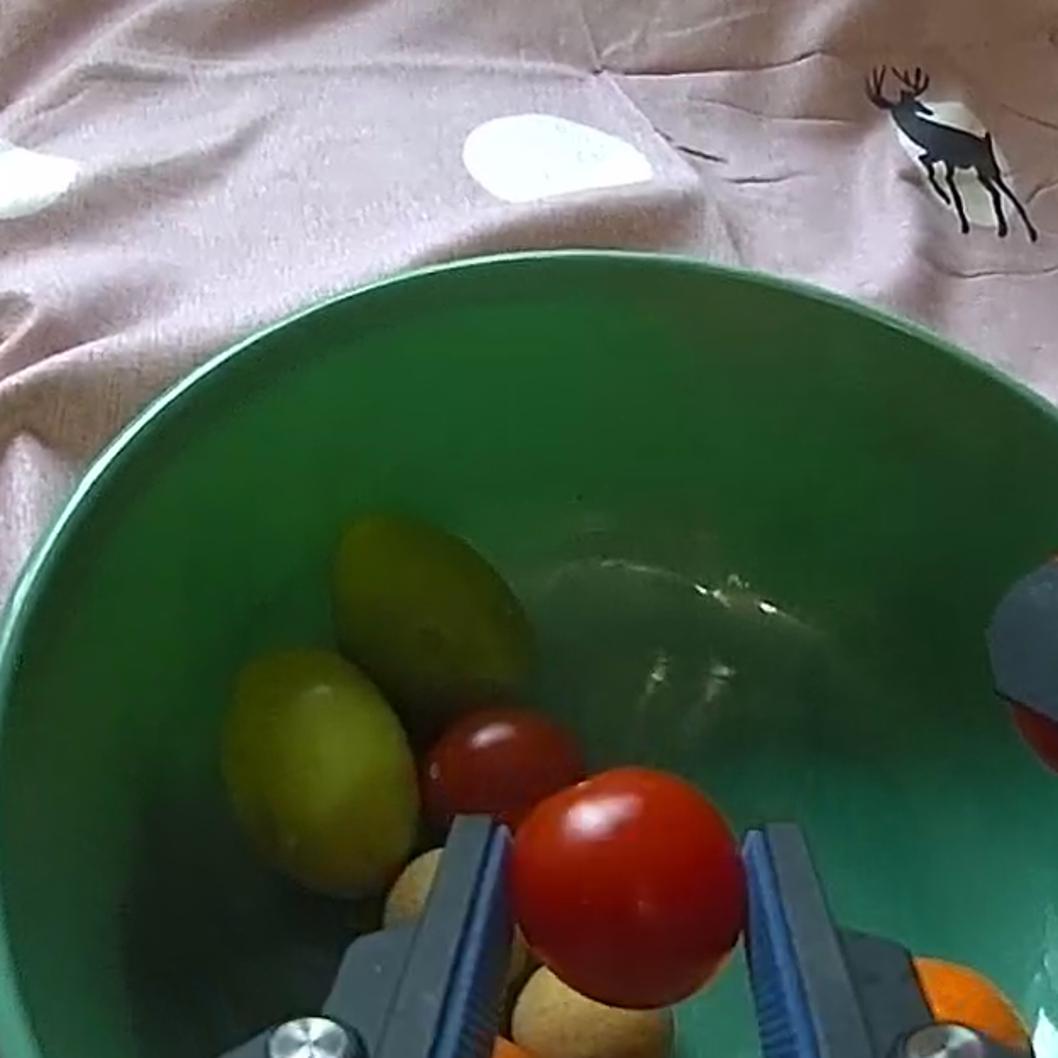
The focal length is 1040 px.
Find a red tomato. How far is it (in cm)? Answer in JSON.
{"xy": [632, 894], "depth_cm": 10.7}
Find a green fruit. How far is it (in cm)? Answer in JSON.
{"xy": [320, 772], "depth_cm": 16.1}
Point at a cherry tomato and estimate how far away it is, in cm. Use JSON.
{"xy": [500, 765], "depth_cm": 17.7}
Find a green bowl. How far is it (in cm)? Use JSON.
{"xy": [754, 505], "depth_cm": 21.9}
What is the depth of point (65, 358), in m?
0.19
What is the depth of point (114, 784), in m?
0.14
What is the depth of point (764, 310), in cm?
19.7
